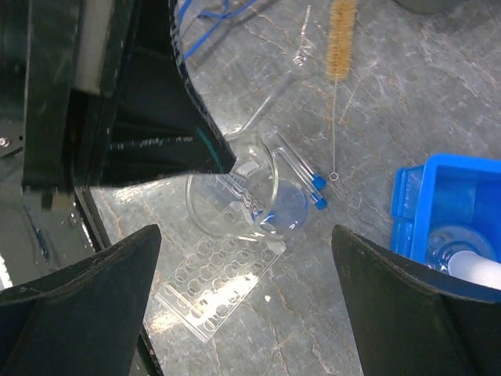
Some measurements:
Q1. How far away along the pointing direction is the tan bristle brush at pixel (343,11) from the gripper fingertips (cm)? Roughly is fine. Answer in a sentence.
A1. In the pointing direction, the distance still to close between the jaws and the tan bristle brush at pixel (343,11) is 28 cm.

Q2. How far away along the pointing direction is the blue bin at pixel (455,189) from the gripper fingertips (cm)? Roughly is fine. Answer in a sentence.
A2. In the pointing direction, the distance still to close between the jaws and the blue bin at pixel (455,189) is 13 cm.

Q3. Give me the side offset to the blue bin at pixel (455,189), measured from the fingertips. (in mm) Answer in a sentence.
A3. The arm's lateral step to align the jaws with the blue bin at pixel (455,189) is 225 mm right.

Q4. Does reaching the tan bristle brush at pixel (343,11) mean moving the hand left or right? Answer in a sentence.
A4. Aligning the TCP with the tan bristle brush at pixel (343,11) requires a shift to the right.

